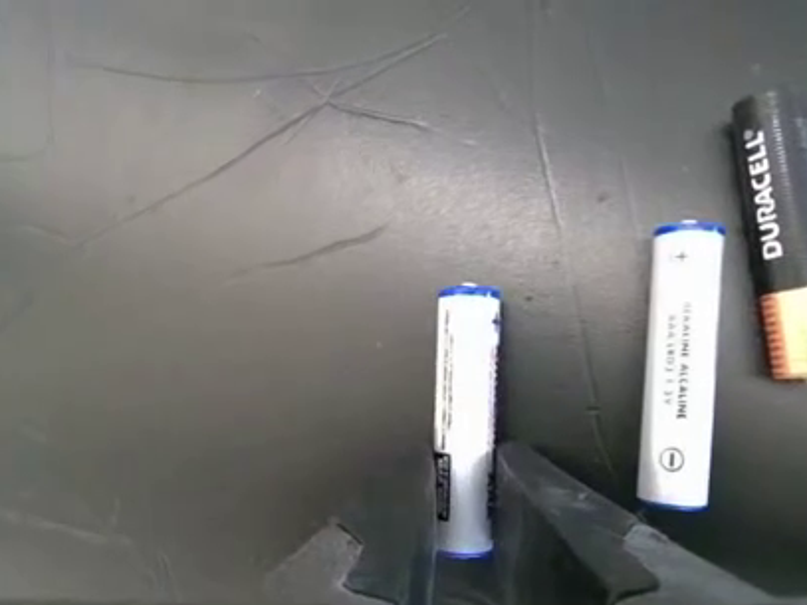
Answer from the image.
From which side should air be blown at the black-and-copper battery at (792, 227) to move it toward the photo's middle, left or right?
Right.
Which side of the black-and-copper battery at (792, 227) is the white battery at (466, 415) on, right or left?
Left.
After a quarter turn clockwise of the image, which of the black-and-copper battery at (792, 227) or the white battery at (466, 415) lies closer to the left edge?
The white battery.
